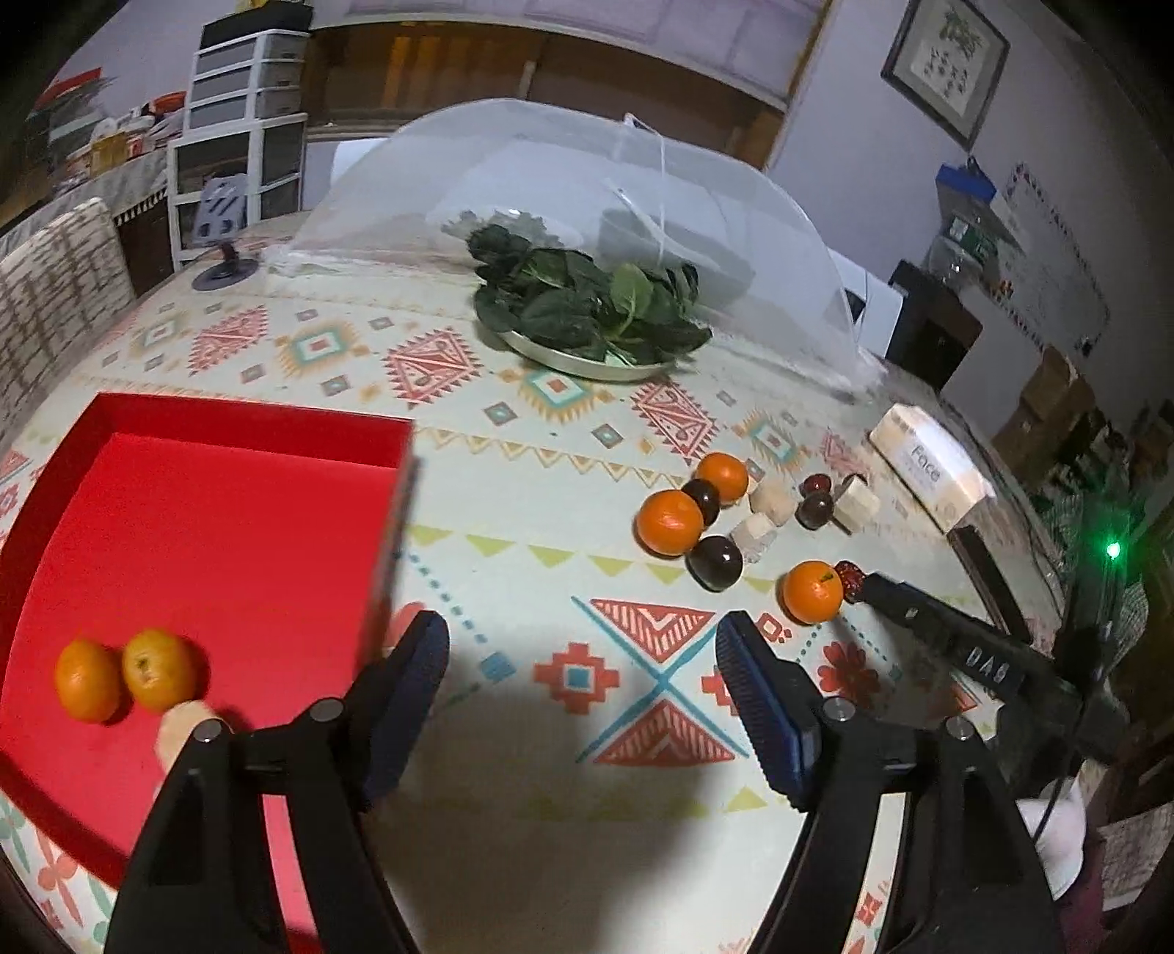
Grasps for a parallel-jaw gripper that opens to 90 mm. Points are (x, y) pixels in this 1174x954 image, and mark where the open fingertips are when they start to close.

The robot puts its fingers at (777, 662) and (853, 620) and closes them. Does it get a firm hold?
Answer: No

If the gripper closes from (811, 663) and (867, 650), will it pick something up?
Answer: No

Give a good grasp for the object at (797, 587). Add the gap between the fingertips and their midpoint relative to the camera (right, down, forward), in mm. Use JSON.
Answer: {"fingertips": [[770, 564], [830, 642]], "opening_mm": 59, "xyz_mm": [124, 60, 232]}

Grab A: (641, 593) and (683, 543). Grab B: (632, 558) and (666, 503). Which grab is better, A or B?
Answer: B

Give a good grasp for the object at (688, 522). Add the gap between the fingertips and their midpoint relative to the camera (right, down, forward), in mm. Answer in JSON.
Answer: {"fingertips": [[621, 509], [744, 594]], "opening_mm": 80, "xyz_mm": [53, 29, 234]}

